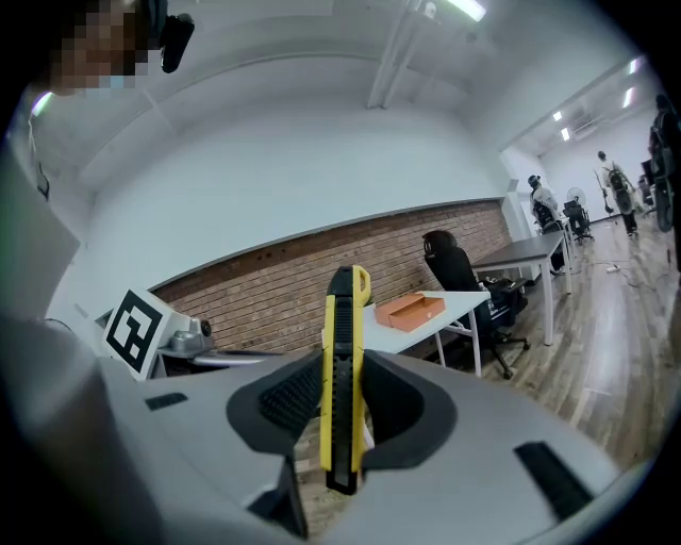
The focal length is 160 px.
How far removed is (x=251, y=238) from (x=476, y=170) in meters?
2.751

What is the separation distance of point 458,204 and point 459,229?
33.0cm

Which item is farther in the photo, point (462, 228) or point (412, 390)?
point (462, 228)

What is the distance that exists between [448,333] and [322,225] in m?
1.618

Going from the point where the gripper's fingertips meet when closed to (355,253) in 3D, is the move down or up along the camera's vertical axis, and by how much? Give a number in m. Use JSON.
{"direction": "up", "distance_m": 0.201}

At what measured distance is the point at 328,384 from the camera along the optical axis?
0.100 m

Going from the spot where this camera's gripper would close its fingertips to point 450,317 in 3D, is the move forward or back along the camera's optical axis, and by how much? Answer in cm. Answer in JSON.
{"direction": "forward", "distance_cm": 45.8}

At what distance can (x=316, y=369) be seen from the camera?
0.097m

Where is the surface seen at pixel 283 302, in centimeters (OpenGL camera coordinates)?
(-44.9, -23.0, -114.9)

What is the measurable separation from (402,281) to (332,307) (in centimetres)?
132.2

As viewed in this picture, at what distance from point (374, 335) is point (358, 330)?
2.091ft

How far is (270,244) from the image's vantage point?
3.554ft

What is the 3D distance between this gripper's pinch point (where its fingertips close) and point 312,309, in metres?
1.123

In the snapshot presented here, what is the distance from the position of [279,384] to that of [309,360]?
0.032m

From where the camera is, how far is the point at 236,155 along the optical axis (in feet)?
3.400

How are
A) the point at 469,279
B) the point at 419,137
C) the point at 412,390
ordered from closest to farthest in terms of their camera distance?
the point at 412,390, the point at 469,279, the point at 419,137

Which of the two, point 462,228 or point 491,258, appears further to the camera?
point 462,228

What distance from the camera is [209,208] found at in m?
0.967

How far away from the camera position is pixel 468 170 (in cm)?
154.6

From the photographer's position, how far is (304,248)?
1.221 metres

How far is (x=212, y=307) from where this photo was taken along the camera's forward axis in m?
1.041

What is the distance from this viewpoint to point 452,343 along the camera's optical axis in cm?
141.7

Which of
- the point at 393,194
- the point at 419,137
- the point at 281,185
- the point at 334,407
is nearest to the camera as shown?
the point at 334,407

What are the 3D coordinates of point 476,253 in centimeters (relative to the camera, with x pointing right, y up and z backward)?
(155.6, 21.5, -156.6)

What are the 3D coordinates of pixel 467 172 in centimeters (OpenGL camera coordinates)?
(156.5, 125.2, -153.3)

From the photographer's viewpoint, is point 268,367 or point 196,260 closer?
point 268,367

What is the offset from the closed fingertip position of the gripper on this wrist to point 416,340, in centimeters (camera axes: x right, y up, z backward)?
(26.6, -18.8, -41.0)
